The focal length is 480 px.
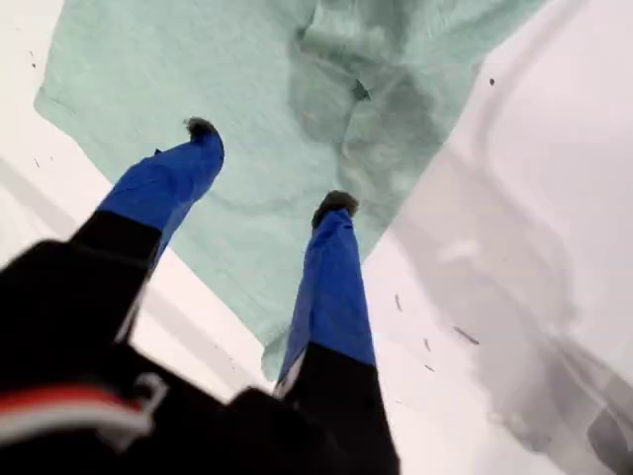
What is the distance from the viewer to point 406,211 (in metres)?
0.250

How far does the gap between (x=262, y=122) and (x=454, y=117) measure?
10.0 cm

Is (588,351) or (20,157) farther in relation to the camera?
(20,157)

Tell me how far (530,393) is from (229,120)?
0.221 meters

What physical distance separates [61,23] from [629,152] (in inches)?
12.28

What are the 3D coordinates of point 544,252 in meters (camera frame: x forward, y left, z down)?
(0.229, -0.108, 0.007)

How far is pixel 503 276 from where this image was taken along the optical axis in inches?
9.54

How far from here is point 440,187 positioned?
0.237 metres

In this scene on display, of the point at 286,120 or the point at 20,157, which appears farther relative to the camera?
the point at 20,157

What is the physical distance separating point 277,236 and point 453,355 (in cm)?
12.3

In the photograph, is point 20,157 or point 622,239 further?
point 20,157

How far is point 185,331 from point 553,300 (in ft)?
0.845

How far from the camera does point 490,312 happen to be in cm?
25.3

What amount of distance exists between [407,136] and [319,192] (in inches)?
2.38

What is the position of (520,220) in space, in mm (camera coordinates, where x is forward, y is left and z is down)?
(227, -96, -8)

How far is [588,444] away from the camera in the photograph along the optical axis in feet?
0.855

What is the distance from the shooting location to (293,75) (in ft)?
0.793

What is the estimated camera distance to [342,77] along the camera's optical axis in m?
0.230

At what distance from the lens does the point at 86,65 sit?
302 millimetres

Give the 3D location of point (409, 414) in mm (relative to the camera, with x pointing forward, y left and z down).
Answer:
(306, -60, 111)

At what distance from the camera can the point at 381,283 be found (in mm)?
275
